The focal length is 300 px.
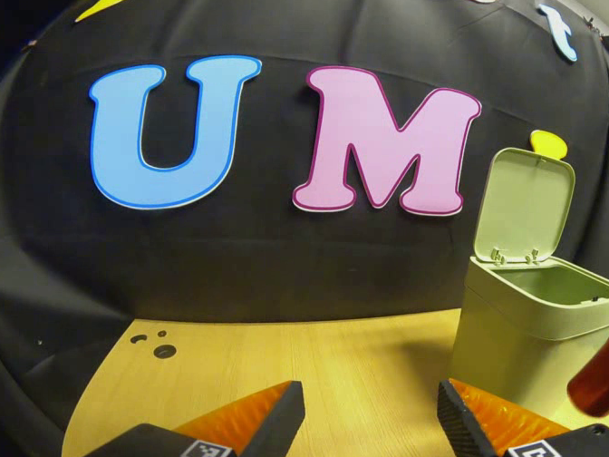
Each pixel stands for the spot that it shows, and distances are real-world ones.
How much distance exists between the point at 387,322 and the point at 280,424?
2.004 feet

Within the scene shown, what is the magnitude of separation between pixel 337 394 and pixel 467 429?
0.412 meters

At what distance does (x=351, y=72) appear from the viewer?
42.3 centimetres

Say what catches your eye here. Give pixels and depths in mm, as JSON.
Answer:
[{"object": "light wooden table", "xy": [349, 393], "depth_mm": 412}, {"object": "bin", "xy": [534, 330], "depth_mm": 207}]

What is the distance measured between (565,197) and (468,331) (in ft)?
1.021

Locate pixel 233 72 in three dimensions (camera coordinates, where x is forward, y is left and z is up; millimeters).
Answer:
(404, 131, 288)

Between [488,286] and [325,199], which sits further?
[325,199]

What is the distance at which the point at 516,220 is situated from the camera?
0.353 meters

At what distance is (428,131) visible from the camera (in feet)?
1.497

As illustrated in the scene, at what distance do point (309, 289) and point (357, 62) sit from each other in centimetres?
50.2

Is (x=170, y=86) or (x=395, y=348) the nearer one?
(x=170, y=86)

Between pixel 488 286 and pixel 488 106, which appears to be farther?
pixel 488 106

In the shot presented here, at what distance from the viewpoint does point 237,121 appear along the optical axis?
441 millimetres

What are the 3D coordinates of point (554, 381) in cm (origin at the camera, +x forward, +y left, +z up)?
(20.9, -29.9, -21.4)

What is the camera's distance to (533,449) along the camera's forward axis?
0.132ft

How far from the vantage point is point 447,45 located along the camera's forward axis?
0.414m

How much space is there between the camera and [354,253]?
1.809 ft

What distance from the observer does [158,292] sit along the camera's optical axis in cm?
57.2
